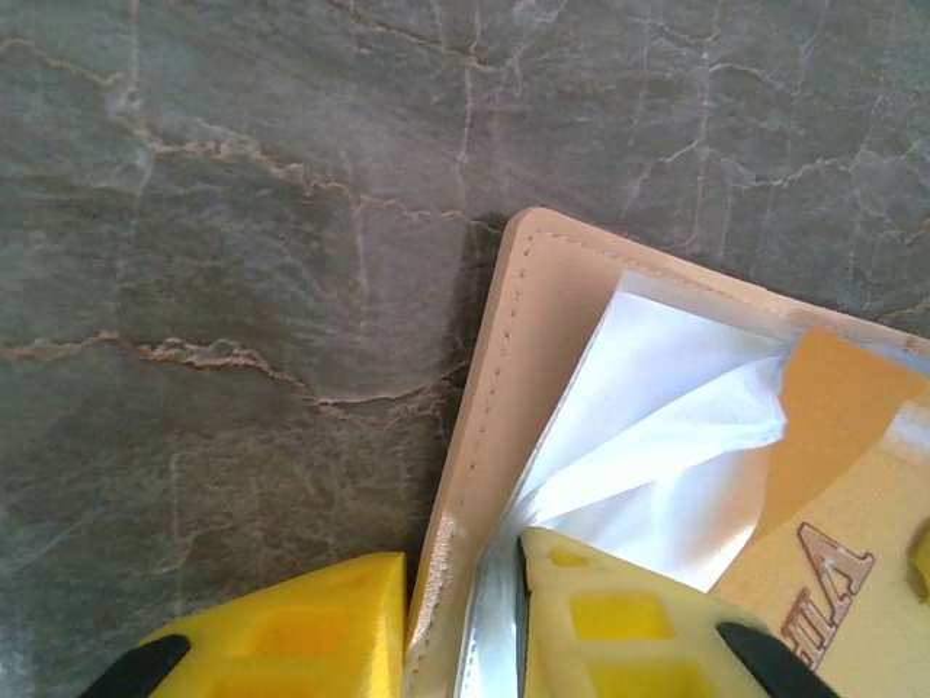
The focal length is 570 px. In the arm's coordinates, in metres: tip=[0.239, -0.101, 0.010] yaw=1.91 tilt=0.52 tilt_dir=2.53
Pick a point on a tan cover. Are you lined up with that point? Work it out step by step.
Tan cover: at (509, 364)
Where the gripper would land: (463, 559)
Offset right in the picture ≈ 0.009 m
Offset up in the picture ≈ 0.032 m
Picture right, in the arm's axes = (cos(yaw), sin(yaw)) = (cos(1.91), sin(1.91)) = (-0.333, 0.943)
Picture up, in the arm's axes = (-sin(yaw), cos(yaw)) = (-0.943, -0.333)
Move = offset right × picture right + offset up × picture up = 0.009 × (-0.333, 0.943) + 0.032 × (-0.943, -0.333) = (-0.033, -0.002) m
Target = tip + move = (0.239, -0.101) + (-0.033, -0.002) = (0.206, -0.103) m
Distance to move = √((-0.033)² + (-0.002)²) = 0.033 m
Lined up (within 0.02 m)? 0.033 ≥ 0.02, so no
